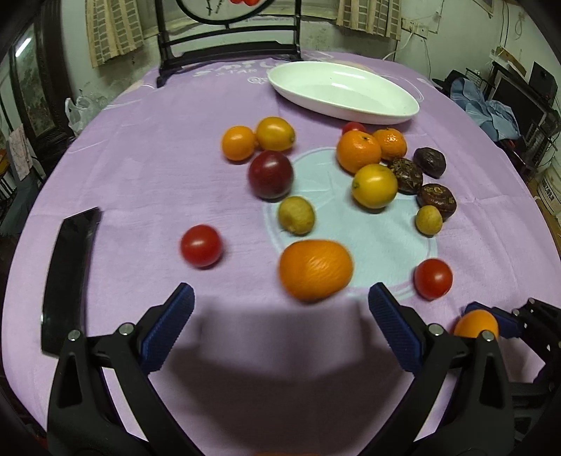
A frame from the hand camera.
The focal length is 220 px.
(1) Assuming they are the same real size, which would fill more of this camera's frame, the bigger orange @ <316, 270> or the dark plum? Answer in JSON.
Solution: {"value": "the bigger orange"}
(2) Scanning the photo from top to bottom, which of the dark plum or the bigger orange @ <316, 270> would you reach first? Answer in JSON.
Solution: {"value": "the dark plum"}
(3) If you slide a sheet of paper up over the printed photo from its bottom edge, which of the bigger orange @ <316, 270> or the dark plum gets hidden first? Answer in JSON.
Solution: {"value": "the bigger orange"}
